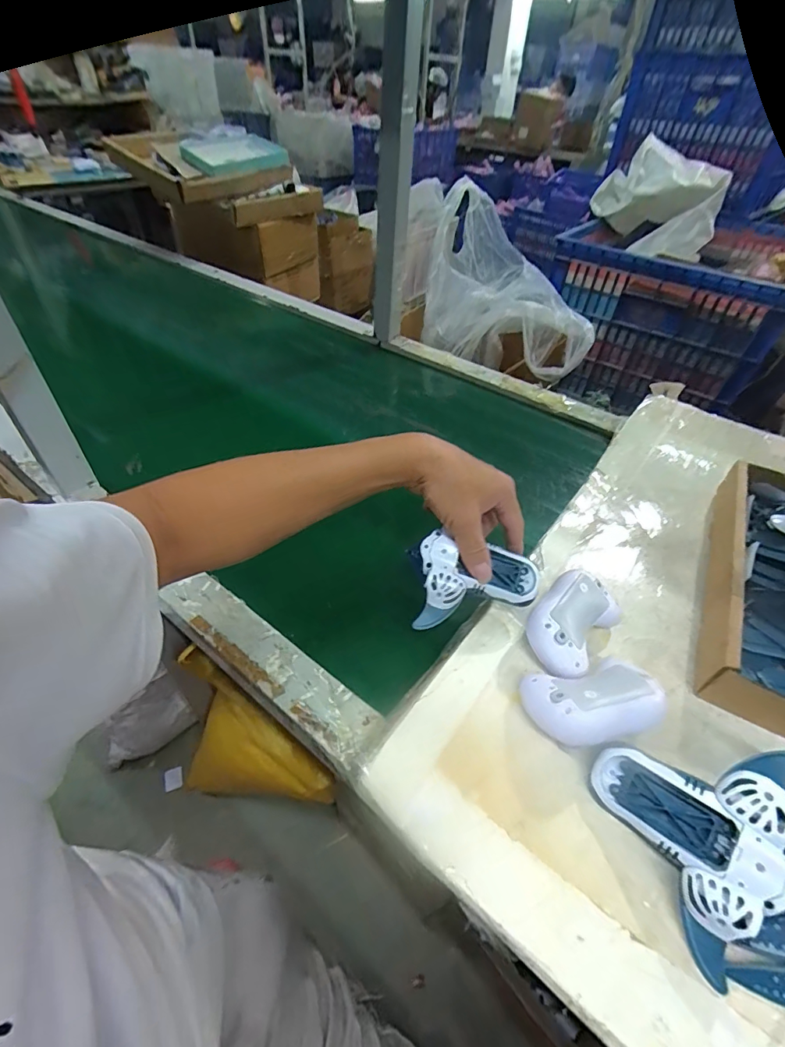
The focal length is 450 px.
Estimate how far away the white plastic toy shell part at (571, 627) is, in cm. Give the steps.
Edge pixels: (597, 579), (542, 667)
Real span: about 10.0 cm
Apparent span = sqrt((597 - 542)^2 + (667 - 579)^2) = 104 px
Distance = focal length * real span / apparent span = 450 * 10.0 / 104 = 43.3 cm
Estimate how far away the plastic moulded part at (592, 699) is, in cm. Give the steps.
Edge pixels: (526, 714), (663, 690)
Real span: about 11.7 cm
Apparent span = sqrt((663 - 526)^2 + (714 - 690)^2) = 139 px
Distance = focal length * real span / apparent span = 450 * 11.7 / 139 = 37.9 cm
